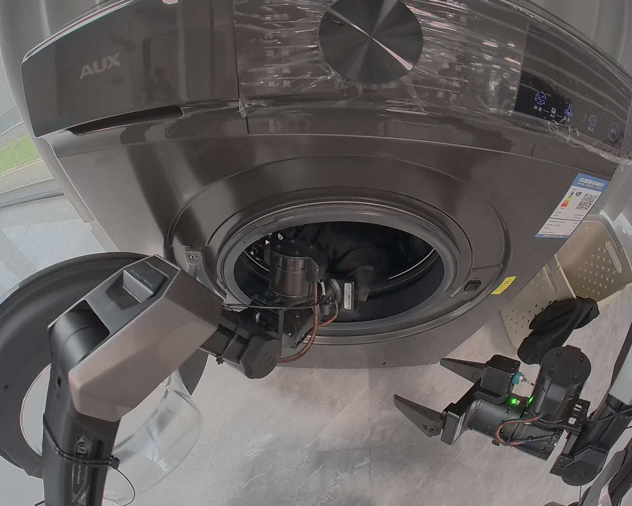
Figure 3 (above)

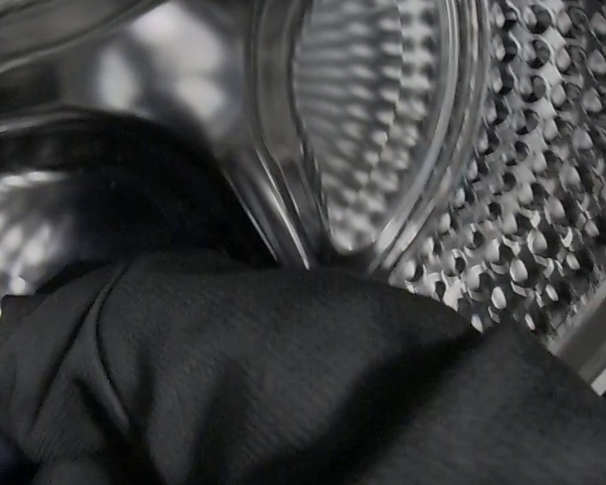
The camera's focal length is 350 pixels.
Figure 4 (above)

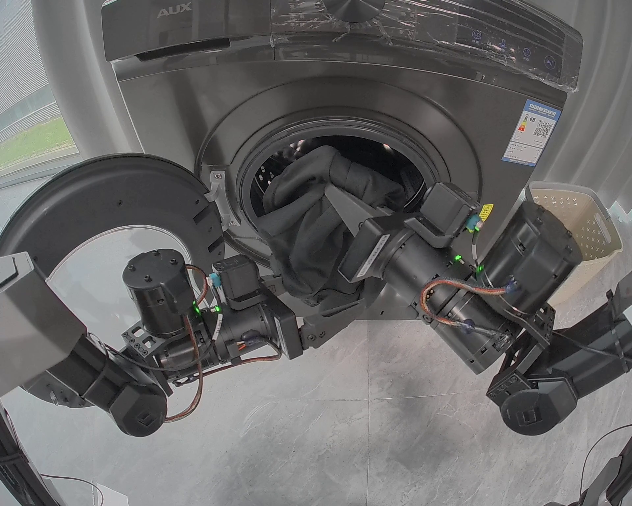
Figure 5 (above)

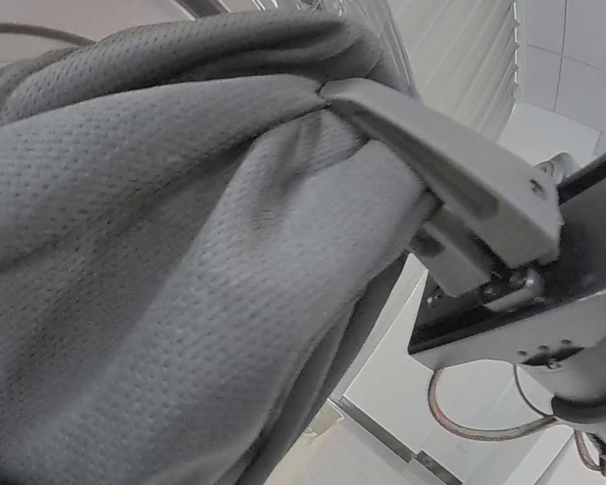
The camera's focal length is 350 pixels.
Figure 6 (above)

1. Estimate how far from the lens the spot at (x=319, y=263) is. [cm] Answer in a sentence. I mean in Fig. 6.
I'd estimate 6.8 centimetres.
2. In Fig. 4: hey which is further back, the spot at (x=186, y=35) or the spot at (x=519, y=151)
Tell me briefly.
the spot at (x=519, y=151)
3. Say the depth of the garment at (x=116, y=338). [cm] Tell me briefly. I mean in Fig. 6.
5.8 centimetres or so.
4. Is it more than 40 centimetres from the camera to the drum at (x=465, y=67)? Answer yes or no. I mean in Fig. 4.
No.
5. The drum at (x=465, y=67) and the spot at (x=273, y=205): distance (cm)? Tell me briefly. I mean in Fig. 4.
About 19.9 centimetres.
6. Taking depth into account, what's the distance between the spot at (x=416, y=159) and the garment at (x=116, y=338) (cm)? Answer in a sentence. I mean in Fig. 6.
It comes to 8.2 centimetres.
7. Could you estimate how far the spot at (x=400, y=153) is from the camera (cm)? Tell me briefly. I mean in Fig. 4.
Looks like 34.9 centimetres.
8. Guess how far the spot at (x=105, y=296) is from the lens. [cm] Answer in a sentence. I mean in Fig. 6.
It's 5.9 centimetres away.
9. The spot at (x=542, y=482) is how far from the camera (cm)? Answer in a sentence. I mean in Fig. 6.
The camera is 130.6 centimetres from the spot at (x=542, y=482).
